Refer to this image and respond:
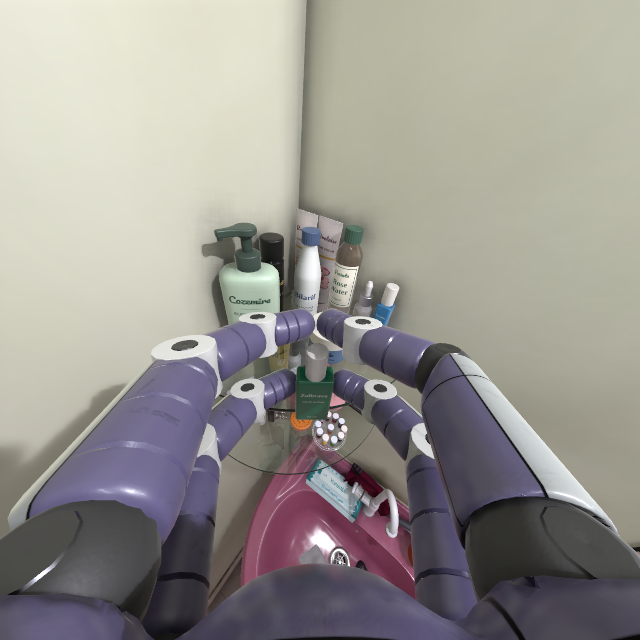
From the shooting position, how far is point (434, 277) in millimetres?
290

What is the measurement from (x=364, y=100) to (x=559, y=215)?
22.3cm

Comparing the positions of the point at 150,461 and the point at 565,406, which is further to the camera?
the point at 565,406

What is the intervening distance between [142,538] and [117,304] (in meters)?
0.231

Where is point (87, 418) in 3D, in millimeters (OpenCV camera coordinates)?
(-240, 102, 232)

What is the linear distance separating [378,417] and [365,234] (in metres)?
0.244

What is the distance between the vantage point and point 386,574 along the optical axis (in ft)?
2.157

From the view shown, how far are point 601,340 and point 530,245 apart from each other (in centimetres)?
12.2

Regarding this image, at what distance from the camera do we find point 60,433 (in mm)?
218

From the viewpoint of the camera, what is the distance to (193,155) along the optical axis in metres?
0.207

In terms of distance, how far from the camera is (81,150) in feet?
0.498

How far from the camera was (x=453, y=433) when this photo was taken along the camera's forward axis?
6.9 cm

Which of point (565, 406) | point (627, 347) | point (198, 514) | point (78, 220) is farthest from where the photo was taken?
point (565, 406)

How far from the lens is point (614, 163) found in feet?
0.568

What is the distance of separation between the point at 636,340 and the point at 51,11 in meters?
0.493

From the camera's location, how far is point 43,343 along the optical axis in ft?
0.587

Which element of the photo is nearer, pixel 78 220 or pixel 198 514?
pixel 198 514

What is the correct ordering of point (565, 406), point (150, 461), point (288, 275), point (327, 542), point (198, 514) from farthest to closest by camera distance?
point (327, 542)
point (288, 275)
point (565, 406)
point (198, 514)
point (150, 461)

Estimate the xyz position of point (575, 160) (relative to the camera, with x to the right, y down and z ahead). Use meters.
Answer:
(0.208, -0.130, 0.183)

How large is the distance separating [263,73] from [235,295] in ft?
0.743

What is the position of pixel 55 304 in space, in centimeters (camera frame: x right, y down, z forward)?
(-20.5, -1.2, 17.5)

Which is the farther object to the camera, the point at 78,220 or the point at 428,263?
the point at 428,263

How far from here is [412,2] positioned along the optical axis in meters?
0.190
